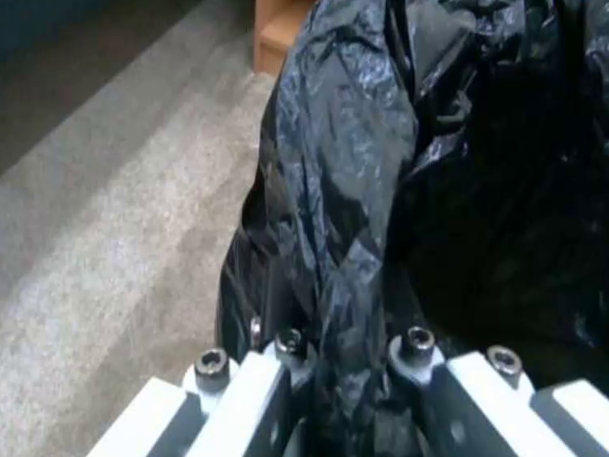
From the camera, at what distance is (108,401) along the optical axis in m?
0.440

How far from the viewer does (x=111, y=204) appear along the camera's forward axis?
1.972 ft

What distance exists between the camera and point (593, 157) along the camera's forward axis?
18.4 cm

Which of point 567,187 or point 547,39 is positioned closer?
point 547,39

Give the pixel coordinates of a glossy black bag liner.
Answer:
[405,160]

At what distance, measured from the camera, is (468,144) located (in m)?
0.167

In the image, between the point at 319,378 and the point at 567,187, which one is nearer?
the point at 319,378

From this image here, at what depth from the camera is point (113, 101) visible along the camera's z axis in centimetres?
73.9

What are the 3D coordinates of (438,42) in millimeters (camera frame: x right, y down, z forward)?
(48, -50, 146)

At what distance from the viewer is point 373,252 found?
0.332 ft

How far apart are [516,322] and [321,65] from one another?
16.3cm

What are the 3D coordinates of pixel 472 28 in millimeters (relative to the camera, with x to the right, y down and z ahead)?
(63, -56, 152)

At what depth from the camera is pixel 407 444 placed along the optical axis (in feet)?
0.299

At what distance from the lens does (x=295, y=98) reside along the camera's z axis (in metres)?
0.126

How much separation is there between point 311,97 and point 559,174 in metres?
0.137

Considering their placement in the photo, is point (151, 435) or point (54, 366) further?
point (54, 366)

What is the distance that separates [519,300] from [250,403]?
186mm

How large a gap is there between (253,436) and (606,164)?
7.40 inches
